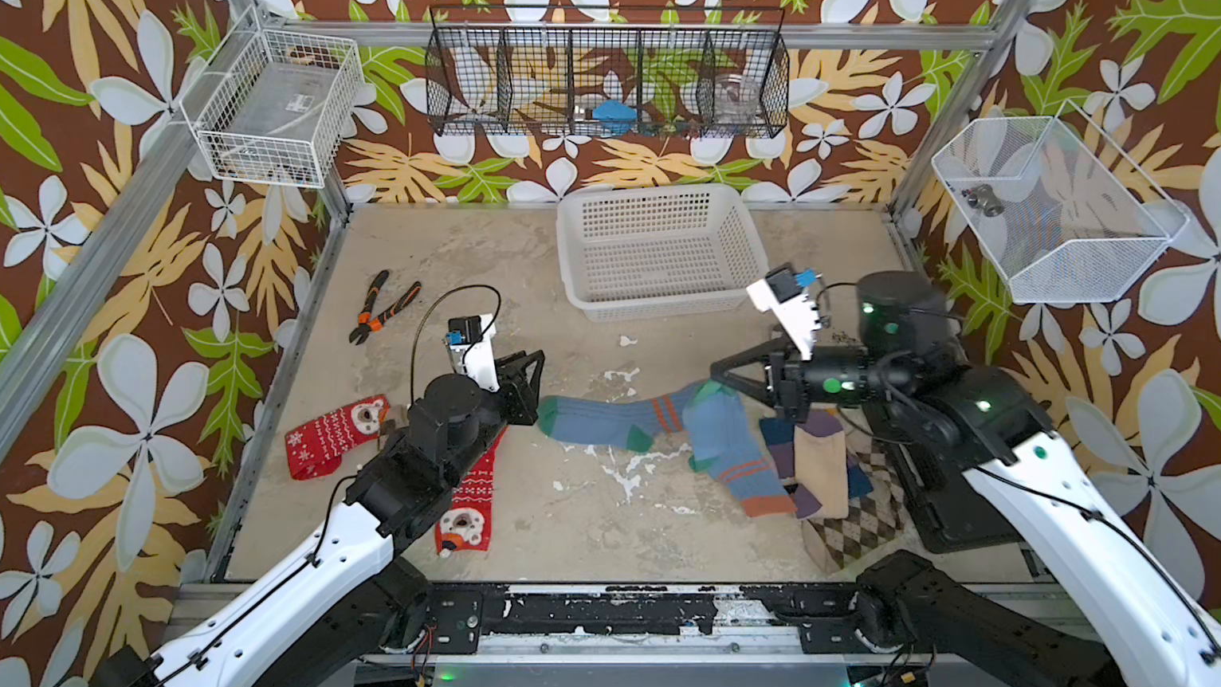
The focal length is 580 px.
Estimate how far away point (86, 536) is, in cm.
63.1
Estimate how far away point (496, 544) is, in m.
0.82
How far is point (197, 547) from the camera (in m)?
0.81
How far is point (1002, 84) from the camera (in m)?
0.97
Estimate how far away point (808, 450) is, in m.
0.89
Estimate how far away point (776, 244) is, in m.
1.17
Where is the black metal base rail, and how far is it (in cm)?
(477, 621), 75.3 cm
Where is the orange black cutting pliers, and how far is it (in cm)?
(368, 319), 104.3 cm
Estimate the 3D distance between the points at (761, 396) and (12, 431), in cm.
68.8
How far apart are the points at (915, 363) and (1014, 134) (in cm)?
67.8
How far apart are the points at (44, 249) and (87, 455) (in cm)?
21.8
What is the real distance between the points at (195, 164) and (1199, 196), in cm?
122.8
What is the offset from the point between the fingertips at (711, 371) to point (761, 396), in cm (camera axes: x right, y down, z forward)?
4.4, 1.9, -3.8
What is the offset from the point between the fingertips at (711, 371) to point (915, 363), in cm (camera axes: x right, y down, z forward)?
14.5, -3.2, -14.1
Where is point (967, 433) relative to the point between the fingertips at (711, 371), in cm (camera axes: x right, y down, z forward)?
16.3, 1.5, -18.0
